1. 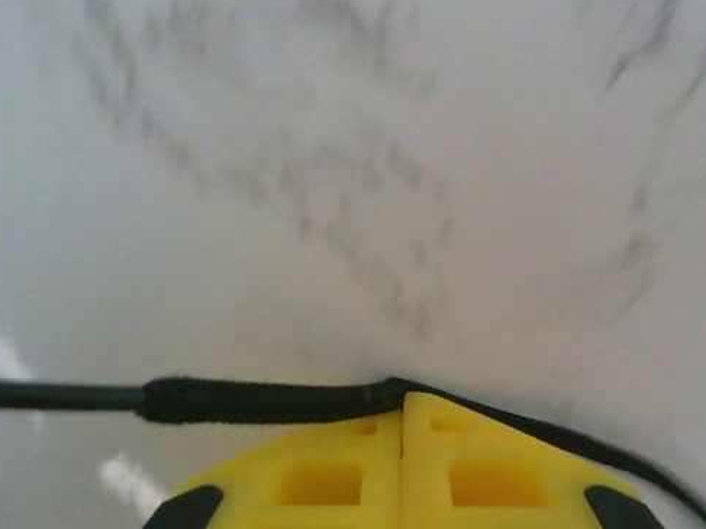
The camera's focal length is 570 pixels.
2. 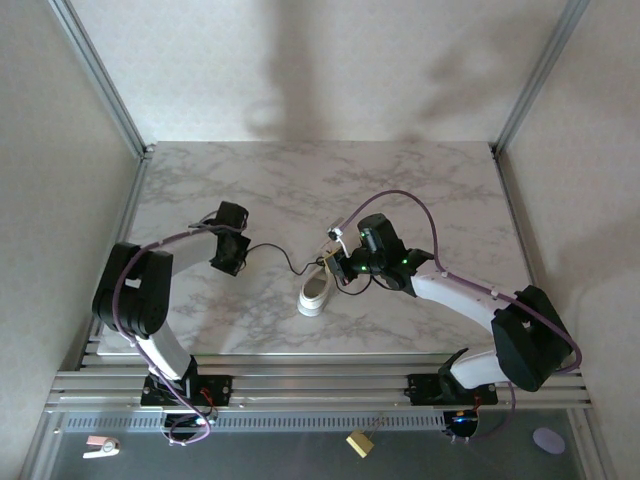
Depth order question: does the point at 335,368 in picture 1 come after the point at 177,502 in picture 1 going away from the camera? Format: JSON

{"answer": true}

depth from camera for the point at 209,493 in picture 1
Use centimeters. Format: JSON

{"answer_cm": 6.5}

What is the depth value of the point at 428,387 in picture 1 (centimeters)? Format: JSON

{"answer_cm": 9.2}

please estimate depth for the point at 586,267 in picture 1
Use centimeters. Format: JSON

{"answer_cm": 9.0}

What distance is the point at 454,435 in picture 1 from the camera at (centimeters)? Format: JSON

{"answer_cm": 7.6}

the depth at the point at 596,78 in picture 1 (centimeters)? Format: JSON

{"answer_cm": 7.7}

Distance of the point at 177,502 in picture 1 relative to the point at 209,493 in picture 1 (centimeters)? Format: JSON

{"answer_cm": 0.3}

